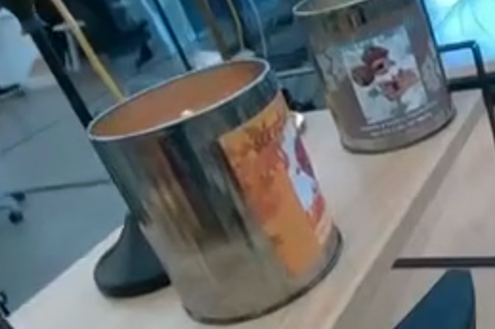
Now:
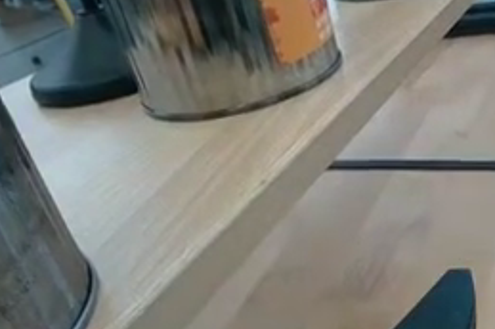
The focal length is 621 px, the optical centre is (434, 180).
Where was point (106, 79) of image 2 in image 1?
[150, 275]
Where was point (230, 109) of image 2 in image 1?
[252, 314]
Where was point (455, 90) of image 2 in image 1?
[473, 174]
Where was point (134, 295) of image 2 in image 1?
out of view
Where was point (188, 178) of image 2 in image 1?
out of view
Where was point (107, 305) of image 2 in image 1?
out of view
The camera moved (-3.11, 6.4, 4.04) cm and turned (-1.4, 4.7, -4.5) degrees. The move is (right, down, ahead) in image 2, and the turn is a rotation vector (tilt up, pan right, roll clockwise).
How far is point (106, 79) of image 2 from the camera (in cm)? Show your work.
In image 1: (150, 275)
Lens distortion: small
Corrected for the turn = (150, 275) rotated by (1.4, -4.7, 4.5) degrees = (81, 238)
Parallax in y = 238 − 79 = 159 px
Pixels from centre = 238 − 180 = 58 px
Depth = (focal length × move down − pixels from centre × move ahead) / parallax = (621 × 6.4 − 58 × 4.04) / 159 = (3974.4 − 234.32) / 159 = 3740.08 / 159 = 23.5 cm
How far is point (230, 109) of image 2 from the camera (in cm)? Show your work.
In image 1: (252, 314)
Lens distortion: small
Corrected for the turn = (252, 314) rotated by (1.4, -4.7, 4.5) degrees = (187, 285)
Parallax in y = 285 − 109 = 176 px
Pixels from centre = 285 − 180 = 105 px
Depth = (focal length × move down − pixels from centre × move ahead) / parallax = (621 × 6.4 − 105 × 4.04) / 176 = (3974.4 − 424.2) / 176 = 3550.2 / 176 = 20.2 cm
